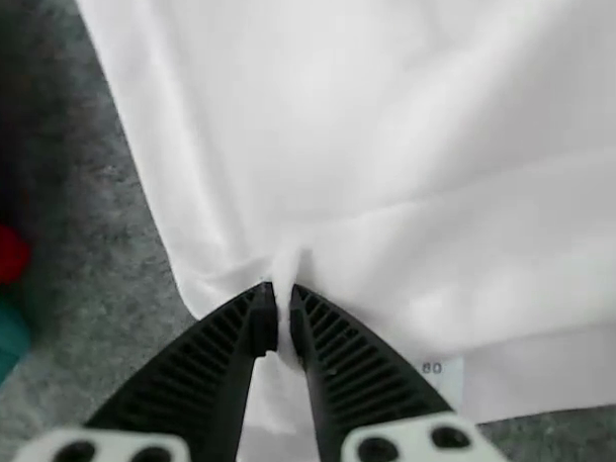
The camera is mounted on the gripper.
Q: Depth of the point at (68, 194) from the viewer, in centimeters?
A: 15.9 cm
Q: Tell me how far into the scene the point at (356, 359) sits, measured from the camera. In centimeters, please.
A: 10.2 cm
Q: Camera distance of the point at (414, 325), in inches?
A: 5.6 in
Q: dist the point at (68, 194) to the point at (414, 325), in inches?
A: 4.9 in
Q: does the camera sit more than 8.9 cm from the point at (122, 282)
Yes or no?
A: yes
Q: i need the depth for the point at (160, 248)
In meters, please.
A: 0.156 m
